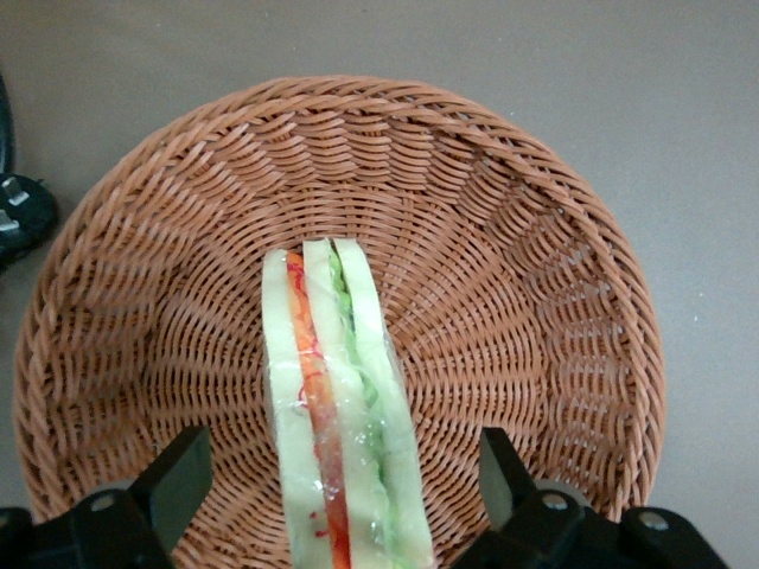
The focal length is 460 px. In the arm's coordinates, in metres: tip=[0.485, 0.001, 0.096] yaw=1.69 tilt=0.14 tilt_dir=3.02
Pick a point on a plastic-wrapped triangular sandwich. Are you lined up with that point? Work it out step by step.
Plastic-wrapped triangular sandwich: pixel (344, 416)
Spot straight below the gripper: (348, 437)
Offset right in the picture ≈ -0.001 m
Offset up in the picture ≈ 0.007 m
Picture right, in the arm's axes = (cos(yaw), sin(yaw)) = (cos(1.69), sin(1.69)) = (-0.119, 0.993)
Picture up, in the arm's axes = (-sin(yaw), cos(yaw)) = (-0.993, -0.119)
Move = offset right × picture right + offset up × picture up = -0.001 × (-0.119, 0.993) + 0.007 × (-0.993, -0.119) = (-0.007, -0.002) m
Target = tip + move = (0.485, 0.001) + (-0.007, -0.002) = (0.478, -0.001) m
Length of the move = √((-0.007)² + (-0.002)²) = 0.007 m
Lined up (within 0.02 m)? 0.007 < 0.02, so yes
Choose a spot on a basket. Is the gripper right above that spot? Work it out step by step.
Basket: pixel (559, 296)
Spot straight below the gripper: (348, 437)
Offset right in the picture ≈ 0.105 m
Offset up in the picture ≈ 0.046 m
Picture right, in the arm's axes = (cos(yaw), sin(yaw)) = (cos(1.69), sin(1.69)) = (-0.119, 0.993)
Picture up, in the arm's axes = (-sin(yaw), cos(yaw)) = (-0.993, -0.119)
Move = offset right × picture right + offset up × picture up = 0.105 × (-0.119, 0.993) + 0.046 × (-0.993, -0.119) = (-0.058, 0.099) m
Target = tip + move = (0.485, 0.001) + (-0.058, 0.099) = (0.427, 0.100) m
Length of the move = √((-0.058)² + 0.099²) = 0.115 m
Lined up (within 0.02 m)? 0.115 ≥ 0.02, so no
